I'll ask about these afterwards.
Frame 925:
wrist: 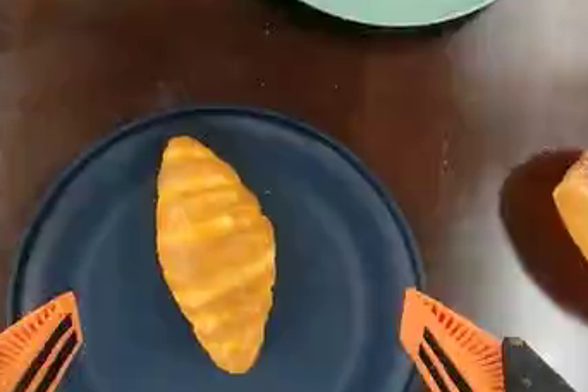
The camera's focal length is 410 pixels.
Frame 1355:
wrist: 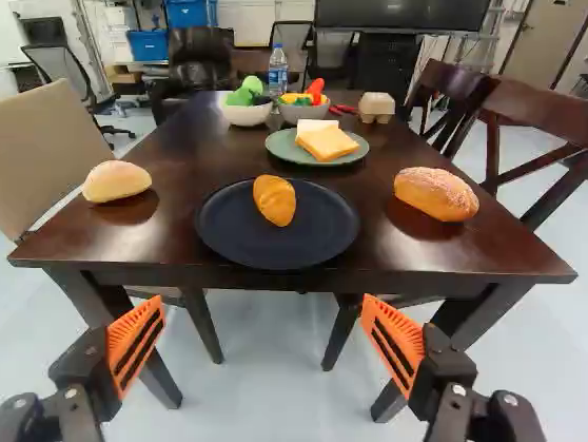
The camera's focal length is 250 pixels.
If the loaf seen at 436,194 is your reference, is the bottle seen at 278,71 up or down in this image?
Up

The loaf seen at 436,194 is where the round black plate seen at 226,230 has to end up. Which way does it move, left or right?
Right

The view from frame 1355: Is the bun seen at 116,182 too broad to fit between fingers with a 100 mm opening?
Nope

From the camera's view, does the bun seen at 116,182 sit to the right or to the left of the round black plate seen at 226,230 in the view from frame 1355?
Left

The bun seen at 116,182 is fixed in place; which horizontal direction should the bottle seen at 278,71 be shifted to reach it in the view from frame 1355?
Left

